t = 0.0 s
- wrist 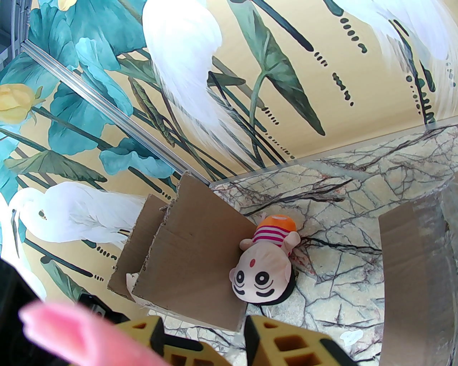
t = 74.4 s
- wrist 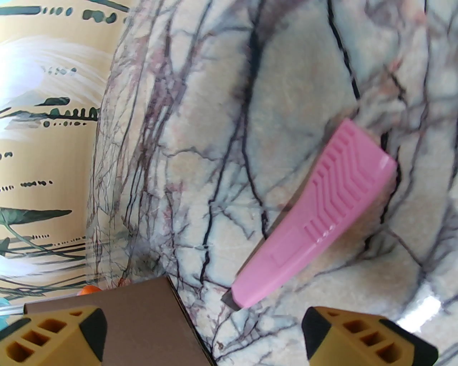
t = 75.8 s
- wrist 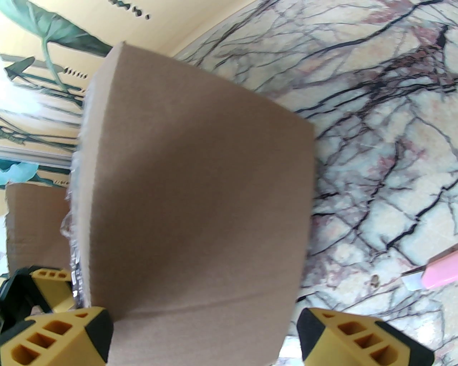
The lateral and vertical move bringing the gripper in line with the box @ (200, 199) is 0.2 inches left and 1.0 inches up.
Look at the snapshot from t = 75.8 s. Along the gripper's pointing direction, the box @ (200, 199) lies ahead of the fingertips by 1.7 inches.
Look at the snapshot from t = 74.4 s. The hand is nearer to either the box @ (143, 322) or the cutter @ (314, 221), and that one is the cutter.
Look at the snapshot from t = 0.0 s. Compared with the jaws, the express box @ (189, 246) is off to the left.
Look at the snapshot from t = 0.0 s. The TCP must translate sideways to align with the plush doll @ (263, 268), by 3.3 inches right.
